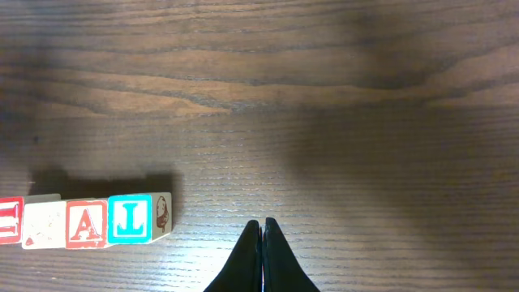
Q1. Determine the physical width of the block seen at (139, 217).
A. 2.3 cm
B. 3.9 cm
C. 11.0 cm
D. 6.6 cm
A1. B

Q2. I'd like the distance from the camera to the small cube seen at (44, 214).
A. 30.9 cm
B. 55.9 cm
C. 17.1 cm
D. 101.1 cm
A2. C

